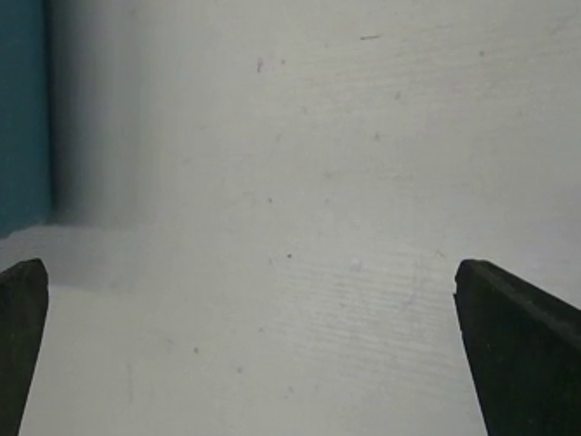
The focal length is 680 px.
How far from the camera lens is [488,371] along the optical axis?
0.433 feet

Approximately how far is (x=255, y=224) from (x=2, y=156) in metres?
0.150

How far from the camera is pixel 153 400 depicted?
404mm

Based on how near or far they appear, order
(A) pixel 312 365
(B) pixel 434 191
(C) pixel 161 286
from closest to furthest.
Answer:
(B) pixel 434 191, (A) pixel 312 365, (C) pixel 161 286

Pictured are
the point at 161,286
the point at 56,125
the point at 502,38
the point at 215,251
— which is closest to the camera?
the point at 502,38

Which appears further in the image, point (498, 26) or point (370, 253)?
point (370, 253)

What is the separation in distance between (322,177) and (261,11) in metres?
0.088

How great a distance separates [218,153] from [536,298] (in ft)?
0.842

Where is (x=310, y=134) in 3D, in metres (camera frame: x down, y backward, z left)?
(-0.040, -0.319, -0.009)

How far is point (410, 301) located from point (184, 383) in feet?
0.505

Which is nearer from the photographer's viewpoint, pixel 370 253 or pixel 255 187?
pixel 370 253

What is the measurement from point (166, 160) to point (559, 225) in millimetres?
211

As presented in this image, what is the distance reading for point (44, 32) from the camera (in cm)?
41.3

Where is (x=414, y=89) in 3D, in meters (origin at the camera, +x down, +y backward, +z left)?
(-0.054, -0.285, -0.052)

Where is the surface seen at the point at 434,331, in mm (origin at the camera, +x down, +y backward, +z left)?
(47, -292, -60)

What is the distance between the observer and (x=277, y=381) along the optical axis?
1.135 ft

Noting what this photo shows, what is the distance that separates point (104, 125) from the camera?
40.8 cm

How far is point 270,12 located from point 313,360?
0.169m

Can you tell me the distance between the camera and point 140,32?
38.2cm

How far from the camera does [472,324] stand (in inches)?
5.54

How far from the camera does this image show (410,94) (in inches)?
11.29

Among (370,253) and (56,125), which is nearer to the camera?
(370,253)

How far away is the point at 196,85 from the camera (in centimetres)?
36.0
